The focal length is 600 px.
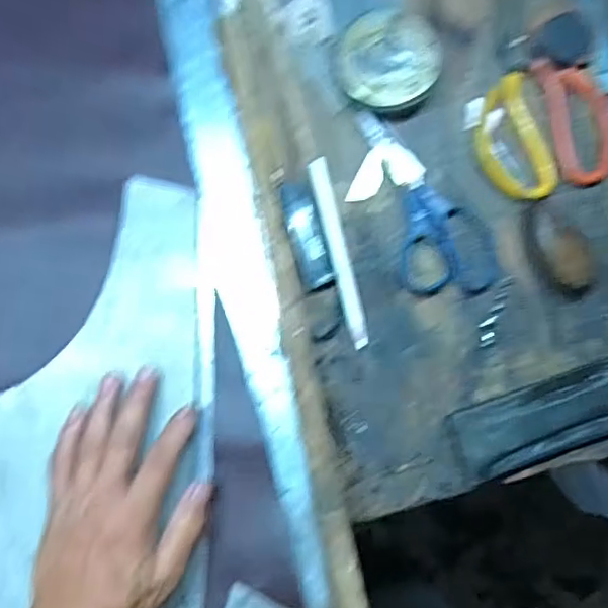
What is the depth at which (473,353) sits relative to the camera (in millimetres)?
440

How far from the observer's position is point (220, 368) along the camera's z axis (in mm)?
414

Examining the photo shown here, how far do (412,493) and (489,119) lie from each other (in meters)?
0.287

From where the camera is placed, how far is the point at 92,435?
15.37 inches

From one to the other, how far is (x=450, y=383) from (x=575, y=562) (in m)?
1.122

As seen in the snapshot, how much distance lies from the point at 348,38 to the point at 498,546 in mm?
1214

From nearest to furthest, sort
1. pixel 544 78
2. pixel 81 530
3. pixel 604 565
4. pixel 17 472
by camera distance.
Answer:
pixel 81 530 → pixel 17 472 → pixel 544 78 → pixel 604 565

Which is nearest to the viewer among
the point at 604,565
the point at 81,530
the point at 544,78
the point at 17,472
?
the point at 81,530

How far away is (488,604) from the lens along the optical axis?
131.0 cm

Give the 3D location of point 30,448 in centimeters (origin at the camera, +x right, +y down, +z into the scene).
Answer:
(-18.5, 9.8, 40.8)

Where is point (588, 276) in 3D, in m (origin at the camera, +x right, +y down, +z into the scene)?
(0.212, -0.020, 0.442)

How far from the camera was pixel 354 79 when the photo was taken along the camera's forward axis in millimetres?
440

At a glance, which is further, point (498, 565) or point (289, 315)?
point (498, 565)

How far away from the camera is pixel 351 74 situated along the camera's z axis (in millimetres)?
445

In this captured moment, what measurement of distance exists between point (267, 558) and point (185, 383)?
128mm

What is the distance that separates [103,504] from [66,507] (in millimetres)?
27

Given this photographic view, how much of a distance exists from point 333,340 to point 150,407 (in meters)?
0.138

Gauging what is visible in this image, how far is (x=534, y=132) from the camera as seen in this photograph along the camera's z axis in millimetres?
450

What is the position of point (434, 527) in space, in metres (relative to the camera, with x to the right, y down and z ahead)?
(0.293, 0.501, 1.337)

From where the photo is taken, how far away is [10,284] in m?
0.426

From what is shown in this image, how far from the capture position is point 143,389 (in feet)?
1.326

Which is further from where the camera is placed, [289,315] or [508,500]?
[508,500]

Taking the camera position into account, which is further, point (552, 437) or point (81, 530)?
point (552, 437)
